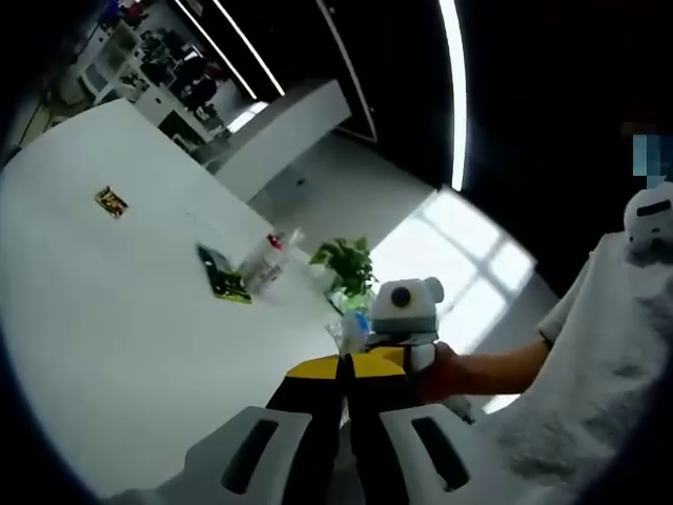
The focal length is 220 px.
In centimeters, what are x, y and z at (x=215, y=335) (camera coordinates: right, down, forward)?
(-18.8, 12.4, 28.1)

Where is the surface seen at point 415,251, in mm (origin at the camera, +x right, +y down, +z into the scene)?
(932, -10, 2645)

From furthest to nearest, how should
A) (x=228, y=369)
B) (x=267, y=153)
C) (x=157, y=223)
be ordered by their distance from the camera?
(x=267, y=153), (x=157, y=223), (x=228, y=369)

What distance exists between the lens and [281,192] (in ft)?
11.82

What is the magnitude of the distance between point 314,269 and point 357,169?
237.5cm

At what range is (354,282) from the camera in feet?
3.94

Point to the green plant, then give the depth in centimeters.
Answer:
(346, 268), 122.4 centimeters

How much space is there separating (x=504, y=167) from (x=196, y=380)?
2.96 meters

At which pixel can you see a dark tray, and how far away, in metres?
(220, 274), 0.419 metres

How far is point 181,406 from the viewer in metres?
0.14

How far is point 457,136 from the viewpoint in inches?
68.08

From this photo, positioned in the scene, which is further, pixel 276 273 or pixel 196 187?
pixel 196 187

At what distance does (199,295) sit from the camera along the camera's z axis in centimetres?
31.6

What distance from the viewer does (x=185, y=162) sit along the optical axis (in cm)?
71.7

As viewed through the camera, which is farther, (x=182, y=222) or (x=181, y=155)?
(x=181, y=155)

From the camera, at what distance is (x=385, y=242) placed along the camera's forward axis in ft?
9.19

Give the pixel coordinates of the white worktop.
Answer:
(115, 347)

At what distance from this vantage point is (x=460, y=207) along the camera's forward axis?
2681 millimetres

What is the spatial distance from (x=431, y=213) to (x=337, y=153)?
6.473 ft

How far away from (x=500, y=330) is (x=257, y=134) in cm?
378.7
